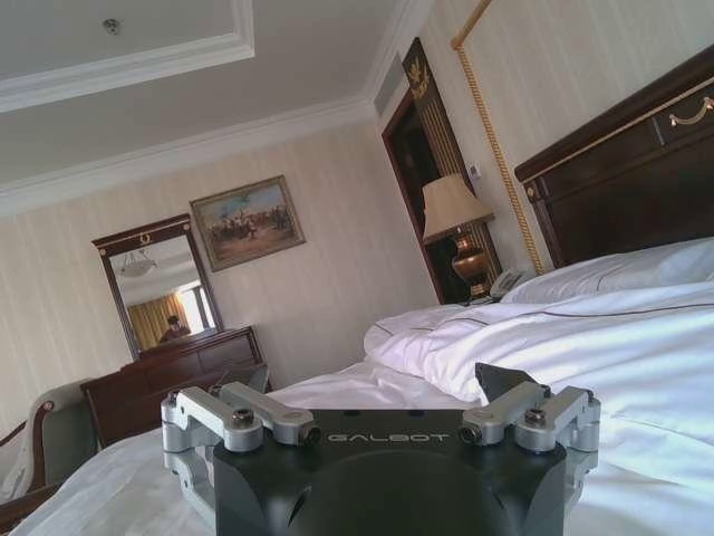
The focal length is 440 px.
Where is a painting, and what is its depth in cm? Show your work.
Location: (249, 222)
Opposite edges: (202, 237), (293, 207)
Apparent span = √((293 - 202)² + (237 - 207)²) = 96 px
Real span ≈ 76.6 cm
Distance = focal length · real span / apparent span = 440 · 76.6 / 96 = 351.1 cm
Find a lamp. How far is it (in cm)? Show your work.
Location: (452, 207)
Opposite edges: (457, 174), (459, 275)
Apparent span = √((459 - 457)² + (275 - 174)²) = 101 px
Real span ≈ 57.2 cm
Distance = focal length · real span / apparent span = 440 · 57.2 / 101 = 249.2 cm
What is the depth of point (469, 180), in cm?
266.7
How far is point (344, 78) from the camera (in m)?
3.427
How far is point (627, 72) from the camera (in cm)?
146.8
